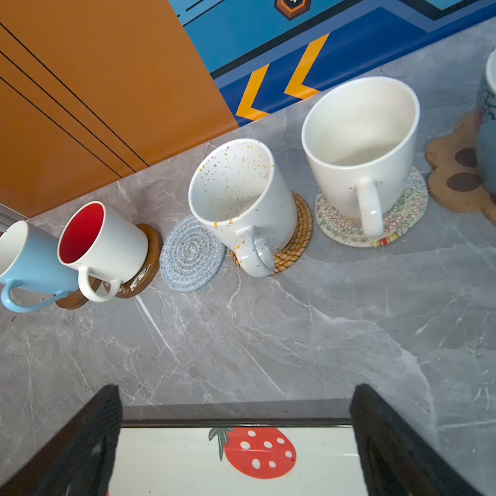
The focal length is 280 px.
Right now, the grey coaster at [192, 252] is 287 mm from the gripper tips.
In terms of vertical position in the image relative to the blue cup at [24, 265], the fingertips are further down.
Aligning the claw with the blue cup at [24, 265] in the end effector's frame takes 277 mm to the left and 104 mm down.
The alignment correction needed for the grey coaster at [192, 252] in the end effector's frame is 59 mm to the left and 93 mm down.
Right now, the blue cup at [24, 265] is 388 mm from the gripper tips.
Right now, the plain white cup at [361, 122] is 237 mm from the gripper tips.
